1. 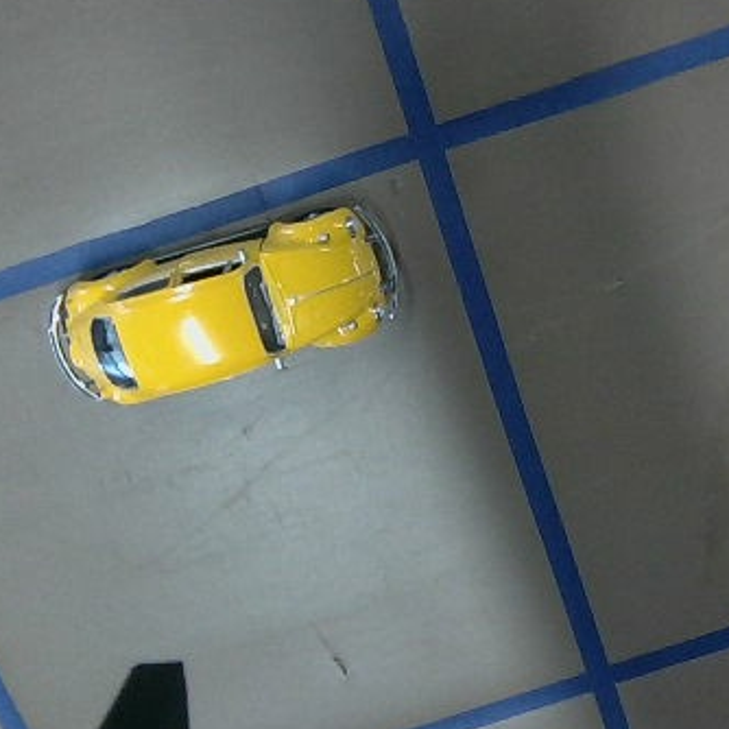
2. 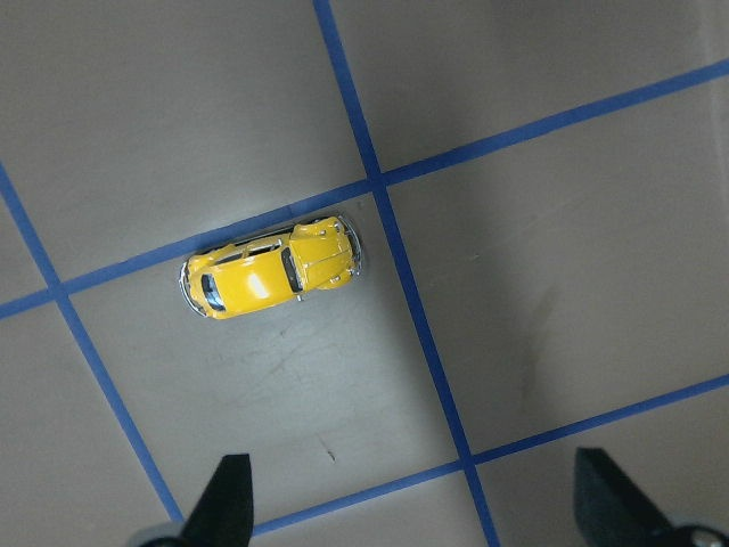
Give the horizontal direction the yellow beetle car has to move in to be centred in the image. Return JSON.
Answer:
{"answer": "right"}
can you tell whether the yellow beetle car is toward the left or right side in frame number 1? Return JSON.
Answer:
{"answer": "left"}
